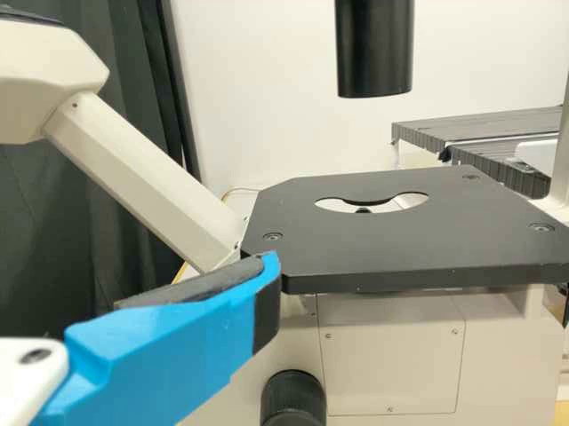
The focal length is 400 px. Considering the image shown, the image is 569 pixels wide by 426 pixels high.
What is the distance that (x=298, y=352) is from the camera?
24.2 cm
